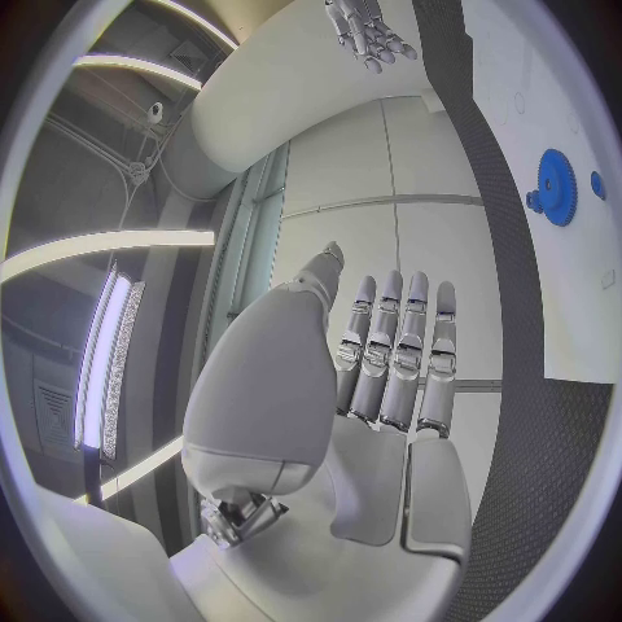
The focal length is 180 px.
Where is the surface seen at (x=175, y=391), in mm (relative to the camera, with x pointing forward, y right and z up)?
(1600, -1621, -752)

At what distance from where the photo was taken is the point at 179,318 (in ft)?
5.462

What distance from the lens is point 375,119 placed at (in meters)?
1.031

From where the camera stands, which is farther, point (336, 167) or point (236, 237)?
point (236, 237)

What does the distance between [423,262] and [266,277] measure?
1.307 m

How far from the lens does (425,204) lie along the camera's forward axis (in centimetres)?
84.8

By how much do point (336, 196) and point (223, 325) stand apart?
151.5 centimetres

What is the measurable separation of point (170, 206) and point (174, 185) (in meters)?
0.197

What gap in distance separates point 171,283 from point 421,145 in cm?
252.6

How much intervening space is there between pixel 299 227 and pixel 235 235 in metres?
0.931

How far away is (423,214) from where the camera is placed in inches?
33.60

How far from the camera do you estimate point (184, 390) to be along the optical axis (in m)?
1.562

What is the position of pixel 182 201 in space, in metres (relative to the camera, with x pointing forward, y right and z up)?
(1.519, -1.501, 1.008)

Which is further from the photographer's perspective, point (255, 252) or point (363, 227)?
point (255, 252)

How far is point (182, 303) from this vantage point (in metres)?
1.684

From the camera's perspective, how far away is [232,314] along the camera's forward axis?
1.796 m

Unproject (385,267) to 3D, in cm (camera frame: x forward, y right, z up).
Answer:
(93.8, 40.7, 20.2)

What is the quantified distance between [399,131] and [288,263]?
116.7 cm

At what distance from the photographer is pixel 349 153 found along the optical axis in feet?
3.703

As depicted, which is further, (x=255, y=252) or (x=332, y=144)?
(x=255, y=252)

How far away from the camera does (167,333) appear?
5.123 feet
